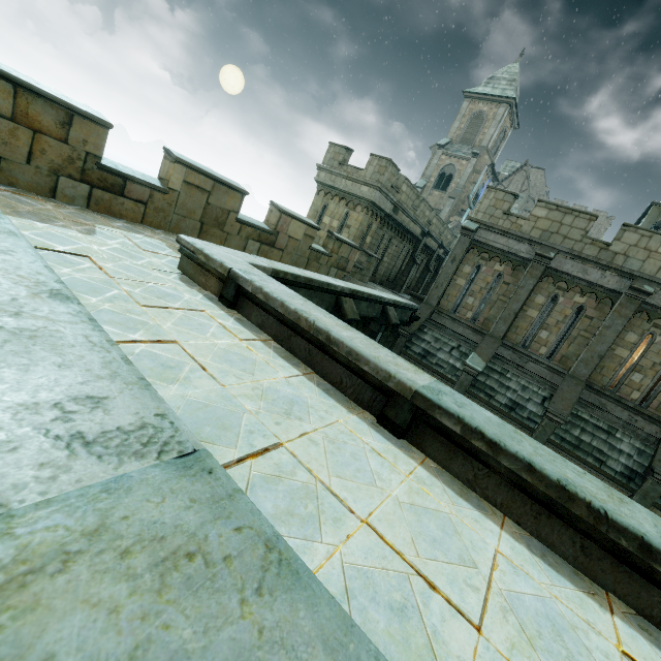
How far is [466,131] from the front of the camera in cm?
3672

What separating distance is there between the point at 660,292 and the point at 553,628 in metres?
14.1

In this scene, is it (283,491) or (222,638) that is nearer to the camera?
(222,638)

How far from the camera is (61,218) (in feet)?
18.4

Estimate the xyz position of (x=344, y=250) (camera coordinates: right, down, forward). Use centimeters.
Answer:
(63, -364, 1502)

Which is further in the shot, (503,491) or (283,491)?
(503,491)

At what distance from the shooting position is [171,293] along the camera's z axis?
4.56 metres

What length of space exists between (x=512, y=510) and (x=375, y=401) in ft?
5.29

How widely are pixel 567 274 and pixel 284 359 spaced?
13430mm

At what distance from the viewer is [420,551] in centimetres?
218

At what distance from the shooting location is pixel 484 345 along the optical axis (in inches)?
551

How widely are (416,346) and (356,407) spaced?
11883 millimetres

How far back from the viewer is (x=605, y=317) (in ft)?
40.7

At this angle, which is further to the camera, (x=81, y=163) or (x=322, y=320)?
(x=81, y=163)

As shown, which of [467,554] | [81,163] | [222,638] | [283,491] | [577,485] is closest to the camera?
[222,638]

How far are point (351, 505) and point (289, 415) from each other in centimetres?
100

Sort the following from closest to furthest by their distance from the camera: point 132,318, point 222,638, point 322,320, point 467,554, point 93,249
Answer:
point 222,638, point 467,554, point 132,318, point 322,320, point 93,249

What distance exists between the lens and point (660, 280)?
37.2 ft

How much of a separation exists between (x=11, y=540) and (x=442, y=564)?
88.9 inches

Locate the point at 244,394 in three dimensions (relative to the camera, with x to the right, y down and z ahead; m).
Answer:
(-0.80, 0.59, 3.05)

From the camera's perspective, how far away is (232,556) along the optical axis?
104 cm

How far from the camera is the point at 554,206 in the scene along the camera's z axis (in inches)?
518

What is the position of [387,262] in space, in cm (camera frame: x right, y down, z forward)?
(371, -438, 2141)
